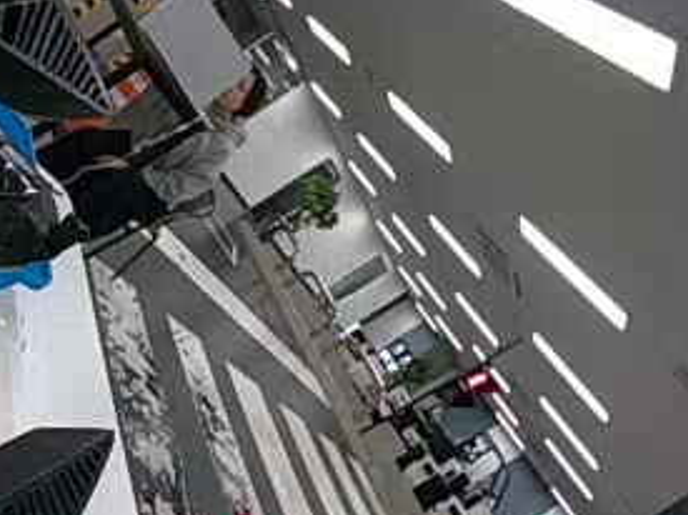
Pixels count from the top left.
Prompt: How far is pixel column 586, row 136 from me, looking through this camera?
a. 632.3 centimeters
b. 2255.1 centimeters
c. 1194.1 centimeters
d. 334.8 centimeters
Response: d

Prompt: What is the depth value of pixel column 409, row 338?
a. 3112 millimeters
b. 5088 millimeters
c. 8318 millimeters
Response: c

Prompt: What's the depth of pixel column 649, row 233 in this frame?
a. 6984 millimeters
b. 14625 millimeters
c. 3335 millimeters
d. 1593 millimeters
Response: c

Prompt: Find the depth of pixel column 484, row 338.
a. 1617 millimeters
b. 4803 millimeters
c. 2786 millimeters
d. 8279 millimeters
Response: d

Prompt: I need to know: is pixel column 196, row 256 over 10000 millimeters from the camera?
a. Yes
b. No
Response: b

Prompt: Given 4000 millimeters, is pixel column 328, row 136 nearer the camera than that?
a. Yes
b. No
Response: b

